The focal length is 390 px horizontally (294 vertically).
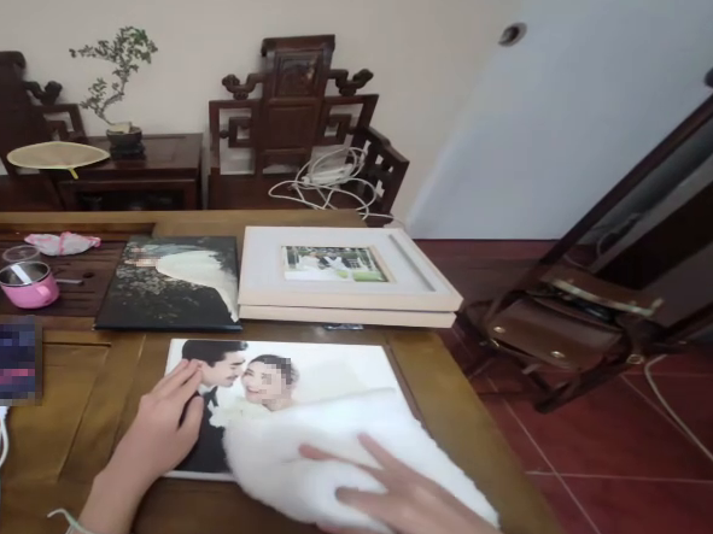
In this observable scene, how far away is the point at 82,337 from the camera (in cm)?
41.8

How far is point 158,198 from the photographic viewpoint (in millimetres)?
1272

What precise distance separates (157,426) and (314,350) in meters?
0.224

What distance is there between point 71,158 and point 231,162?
67.6 centimetres

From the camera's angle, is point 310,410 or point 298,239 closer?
point 310,410

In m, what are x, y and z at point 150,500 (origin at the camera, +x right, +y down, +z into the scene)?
(-0.164, 0.275, 0.278)

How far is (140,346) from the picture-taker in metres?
0.427

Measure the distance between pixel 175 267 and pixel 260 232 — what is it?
0.167 meters

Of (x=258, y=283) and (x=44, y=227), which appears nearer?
(x=258, y=283)

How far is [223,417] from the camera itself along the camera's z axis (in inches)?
13.85

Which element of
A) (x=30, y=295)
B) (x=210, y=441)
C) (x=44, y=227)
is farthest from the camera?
(x=44, y=227)

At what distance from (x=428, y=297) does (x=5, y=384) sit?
51.0cm

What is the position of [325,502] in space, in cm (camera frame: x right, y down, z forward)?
(-1.4, 20.8, 25.4)

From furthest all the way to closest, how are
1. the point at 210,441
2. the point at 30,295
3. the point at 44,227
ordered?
1. the point at 44,227
2. the point at 30,295
3. the point at 210,441

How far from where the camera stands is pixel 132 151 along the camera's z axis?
3.718 feet

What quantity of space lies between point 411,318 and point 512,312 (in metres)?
0.679

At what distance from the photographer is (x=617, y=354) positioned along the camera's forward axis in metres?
1.237

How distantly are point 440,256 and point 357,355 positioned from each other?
2.295 m

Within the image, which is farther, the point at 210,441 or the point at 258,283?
the point at 258,283

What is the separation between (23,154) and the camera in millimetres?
946

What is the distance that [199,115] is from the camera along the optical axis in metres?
1.414

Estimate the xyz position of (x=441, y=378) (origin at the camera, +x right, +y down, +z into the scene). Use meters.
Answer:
(0.091, 0.168, 0.501)

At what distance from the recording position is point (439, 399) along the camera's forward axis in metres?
0.471
